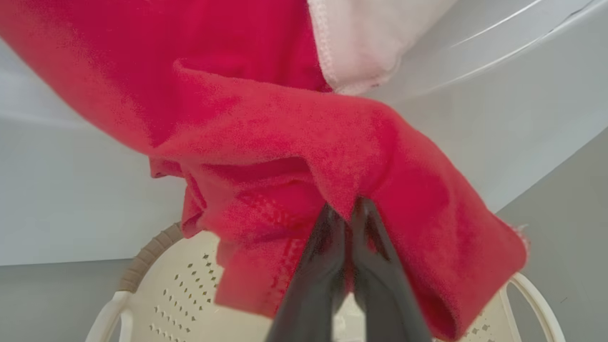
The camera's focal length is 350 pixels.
In camera coordinates, the spot at <61, 205> has a depth of 11 inches.
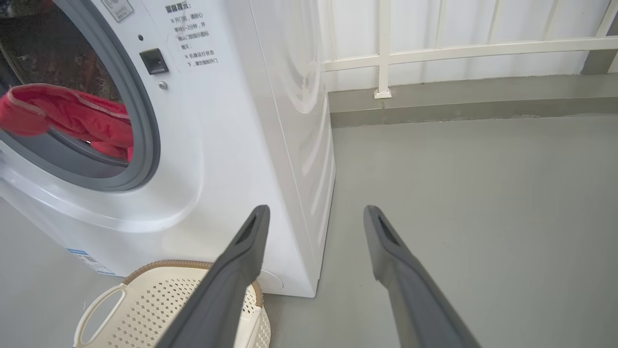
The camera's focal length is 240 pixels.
In camera coordinates, the spot at <345, 326> has a depth of 17 inches.
